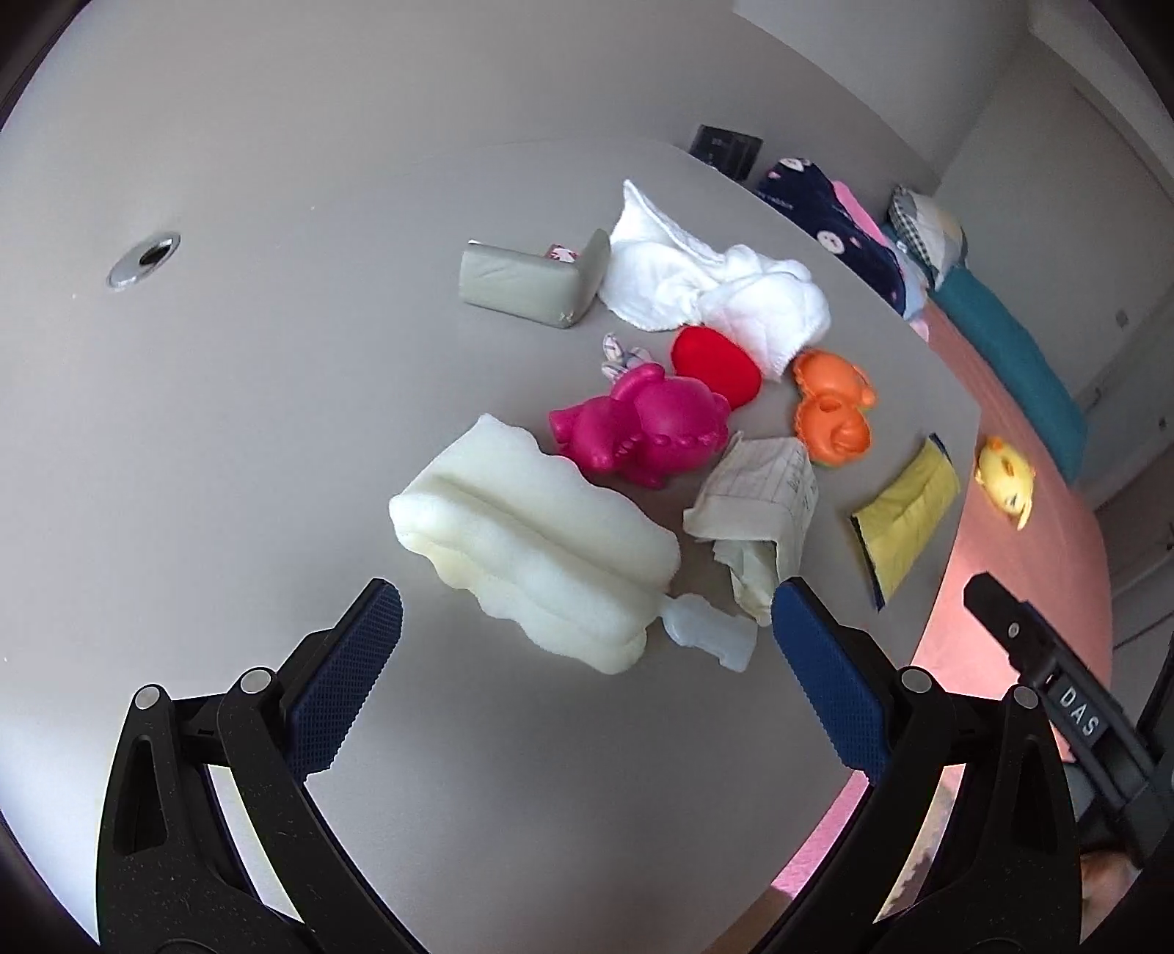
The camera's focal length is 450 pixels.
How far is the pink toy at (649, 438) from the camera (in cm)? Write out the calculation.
Physical size ≈ 3.8 cm
Opposite edges: (618, 379), (669, 474)
Apparent size = √((669 - 618)² + (474 - 379)²) = 108 px
Distance from the camera = focal length × physical size / apparent size = 450 × 3.8 / 108 = 15.8 cm
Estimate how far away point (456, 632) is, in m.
0.129
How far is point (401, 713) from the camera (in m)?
0.111
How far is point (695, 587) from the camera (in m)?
0.159
